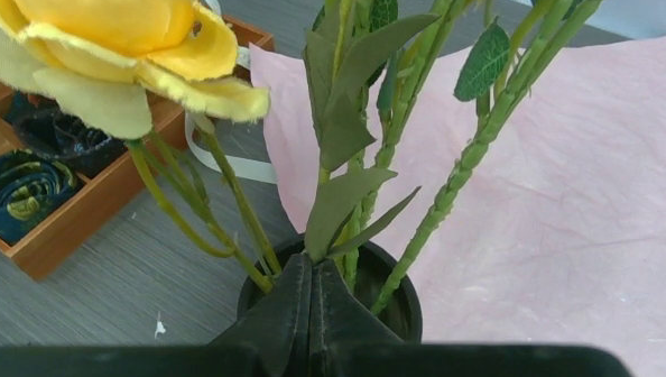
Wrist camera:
Question: Tell me how far into the scene pixel column 521, row 169 sits, measured from the camera. (Unit: centimeters) Number only.
Answer: 49.0

Question: Length of the straight line joining pixel column 521, row 169 and pixel column 238, row 272, in centimeters? Number only.
Answer: 29.5

Question: Compute the depth of pixel column 463, row 263 in camera coordinates. (Unit: centimeters) Number only.
Answer: 42.5

Question: How far apart are pixel column 167, row 291 and pixel column 449, row 131 in real space, point to point, in centimeters? Number only.
Answer: 32.3

Question: Tell me the distance between the camera and pixel column 495, row 294. (Unit: centimeters) Number only.
Answer: 40.9

Question: Please determine how far apart pixel column 463, row 263 and pixel column 495, row 294 are. (Unit: centimeters) Number only.
Answer: 3.7

Question: Depth of pixel column 167, row 291 from the viewer, in centimeters? Number only.
Answer: 41.3

